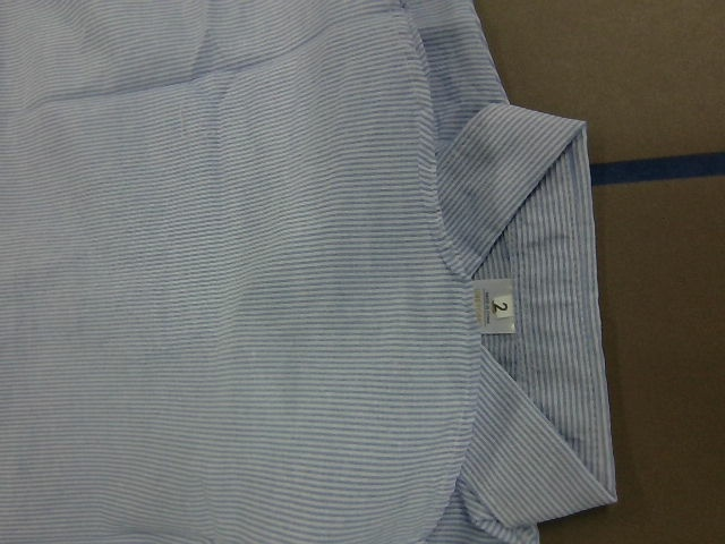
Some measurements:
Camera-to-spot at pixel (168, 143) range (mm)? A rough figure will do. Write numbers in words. three hundred six millimetres
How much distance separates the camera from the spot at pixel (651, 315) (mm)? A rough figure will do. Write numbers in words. two hundred twenty-five millimetres
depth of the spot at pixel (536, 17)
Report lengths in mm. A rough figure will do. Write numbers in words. two hundred fifty millimetres
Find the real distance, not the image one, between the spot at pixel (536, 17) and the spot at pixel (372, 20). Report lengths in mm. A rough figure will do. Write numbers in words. seventy-nine millimetres
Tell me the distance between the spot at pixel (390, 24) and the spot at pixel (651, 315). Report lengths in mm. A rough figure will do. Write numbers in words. one hundred eighty millimetres
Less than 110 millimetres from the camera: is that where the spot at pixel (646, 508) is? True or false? false
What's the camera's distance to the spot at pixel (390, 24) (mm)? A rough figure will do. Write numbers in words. two hundred fifty-three millimetres
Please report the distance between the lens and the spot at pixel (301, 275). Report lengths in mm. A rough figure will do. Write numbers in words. two hundred fifty-eight millimetres
